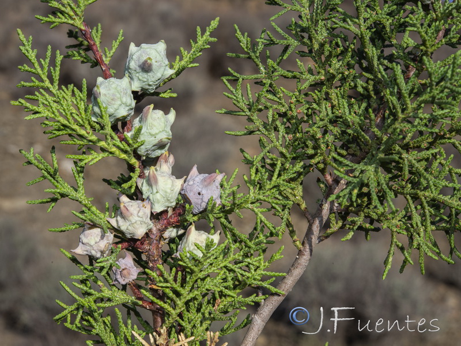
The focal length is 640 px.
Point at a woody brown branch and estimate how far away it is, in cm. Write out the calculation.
Location: (157, 256)
Endpoints: (153, 327), (166, 210)
Size in pixels = √((166 - 153)² + (327 - 210)²) = 118 px
True size ≈ 4.4 cm
Distance = focal length × true size / size in pixels = 640 × 4.4 / 118 = 23.9 cm
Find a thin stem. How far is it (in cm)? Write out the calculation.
Location: (95, 50)
Endpoints: (82, 23), (109, 78)
Size in pixels = √((109 - 82)² + (78 - 23)²) = 61 px
True size ≈ 2.3 cm
Distance = focal length × true size / size in pixels = 640 × 2.3 / 61 = 24.1 cm
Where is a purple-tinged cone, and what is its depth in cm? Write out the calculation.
Location: (201, 189)
Endpoints: (191, 203), (215, 173)
Size in pixels = √((215 - 191)² + (203 - 173)²) = 38 px
True size ≈ 1.4 cm
Distance = focal length × true size / size in pixels = 640 × 1.4 / 38 = 23.6 cm
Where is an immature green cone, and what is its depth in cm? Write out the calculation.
Location: (161, 184)
Endpoints: (157, 212), (166, 151)
Size in pixels = √((166 - 157)² + (212 - 151)²) = 62 px
True size ≈ 2.2 cm
Distance = focal length × true size / size in pixels = 640 × 2.2 / 62 = 22.7 cm
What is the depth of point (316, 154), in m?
0.261
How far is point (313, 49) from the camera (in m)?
0.269
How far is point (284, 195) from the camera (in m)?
0.268
